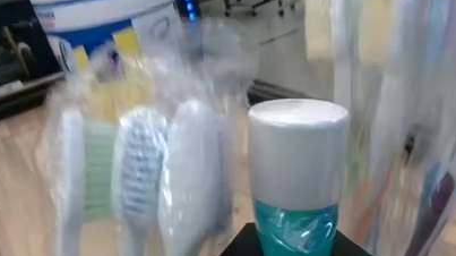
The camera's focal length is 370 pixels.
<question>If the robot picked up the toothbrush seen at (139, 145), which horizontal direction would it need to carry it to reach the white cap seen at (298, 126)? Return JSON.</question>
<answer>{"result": "right"}</answer>
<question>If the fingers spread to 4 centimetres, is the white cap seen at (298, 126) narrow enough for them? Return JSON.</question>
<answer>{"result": true}</answer>
